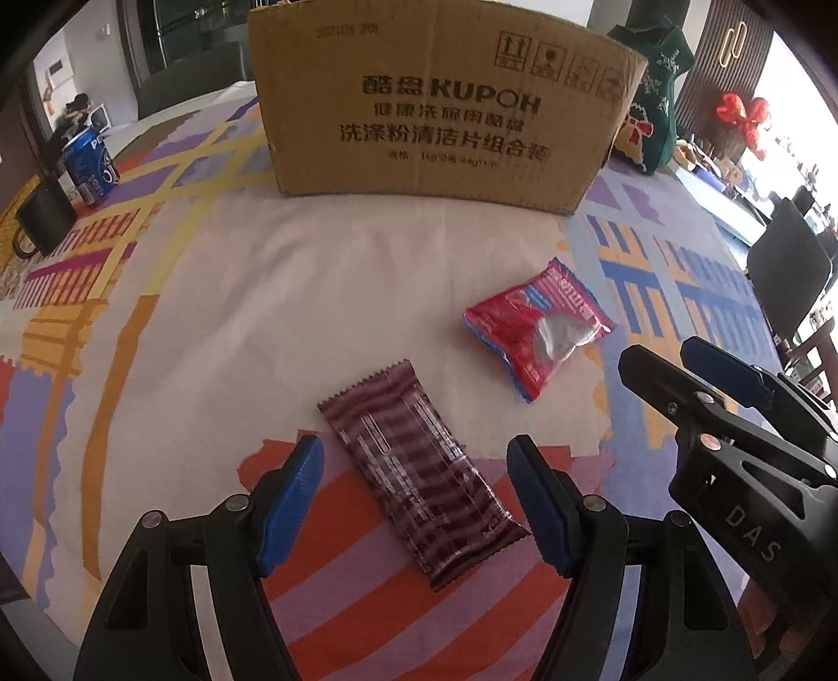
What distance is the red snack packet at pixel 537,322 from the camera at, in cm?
14.9 cm
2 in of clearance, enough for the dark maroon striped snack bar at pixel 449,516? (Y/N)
Y
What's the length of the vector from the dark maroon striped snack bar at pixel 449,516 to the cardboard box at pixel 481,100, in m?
0.210 m
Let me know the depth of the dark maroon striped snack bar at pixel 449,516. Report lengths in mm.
115 mm
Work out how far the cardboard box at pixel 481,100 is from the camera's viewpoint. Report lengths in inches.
5.4 in
